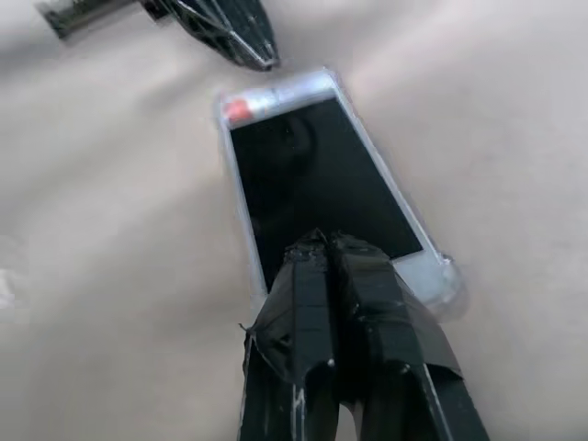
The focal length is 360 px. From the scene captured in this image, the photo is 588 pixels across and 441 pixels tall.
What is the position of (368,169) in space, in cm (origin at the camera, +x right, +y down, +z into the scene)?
(2.9, -1.9, 13.5)

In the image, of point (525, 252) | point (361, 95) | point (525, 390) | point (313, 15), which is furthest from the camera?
point (313, 15)

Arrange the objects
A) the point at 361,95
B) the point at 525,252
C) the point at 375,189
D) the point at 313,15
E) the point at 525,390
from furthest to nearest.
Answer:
the point at 313,15 > the point at 361,95 > the point at 375,189 > the point at 525,252 > the point at 525,390

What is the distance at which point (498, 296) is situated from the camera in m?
0.100

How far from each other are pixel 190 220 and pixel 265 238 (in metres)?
0.031

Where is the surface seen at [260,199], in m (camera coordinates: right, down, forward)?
(-0.011, -0.008, 0.136)

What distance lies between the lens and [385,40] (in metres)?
0.175

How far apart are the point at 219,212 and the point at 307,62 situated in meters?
0.091

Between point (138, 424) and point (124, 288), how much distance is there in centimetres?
4.5

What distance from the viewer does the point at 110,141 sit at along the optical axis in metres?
0.170

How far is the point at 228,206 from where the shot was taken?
13.6cm

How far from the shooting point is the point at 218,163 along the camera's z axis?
14.9 centimetres

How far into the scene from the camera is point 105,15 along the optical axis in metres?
0.154

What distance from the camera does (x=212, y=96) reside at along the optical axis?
0.571ft

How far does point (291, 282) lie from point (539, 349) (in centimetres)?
6.9

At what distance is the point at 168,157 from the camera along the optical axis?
15.8 cm

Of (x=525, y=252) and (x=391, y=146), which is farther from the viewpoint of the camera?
(x=391, y=146)

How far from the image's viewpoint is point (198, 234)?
0.131m

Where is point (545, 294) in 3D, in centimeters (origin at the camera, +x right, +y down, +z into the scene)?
(7.0, 2.0, 9.8)

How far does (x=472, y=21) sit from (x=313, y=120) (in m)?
0.095

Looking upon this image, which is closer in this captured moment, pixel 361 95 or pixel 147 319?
pixel 147 319

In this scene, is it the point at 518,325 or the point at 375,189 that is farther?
the point at 375,189

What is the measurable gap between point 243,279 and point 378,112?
8.8cm
